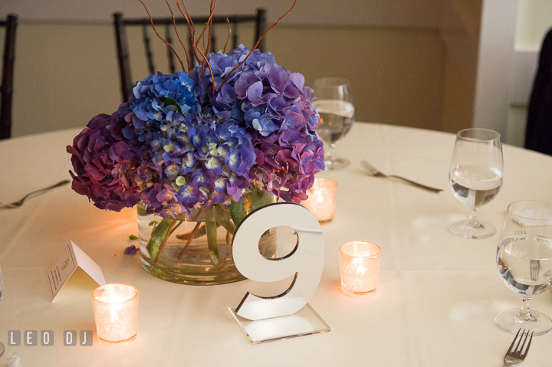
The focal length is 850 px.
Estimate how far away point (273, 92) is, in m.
1.03
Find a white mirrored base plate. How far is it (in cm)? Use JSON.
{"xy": [282, 326], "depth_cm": 102.0}
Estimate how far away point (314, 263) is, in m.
1.05
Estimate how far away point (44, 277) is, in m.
1.12
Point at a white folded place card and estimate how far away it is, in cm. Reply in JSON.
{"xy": [73, 270], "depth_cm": 106.1}
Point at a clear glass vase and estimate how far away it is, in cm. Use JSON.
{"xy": [199, 242], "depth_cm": 107.9}
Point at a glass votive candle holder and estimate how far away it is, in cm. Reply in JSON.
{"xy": [116, 312], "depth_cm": 96.8}
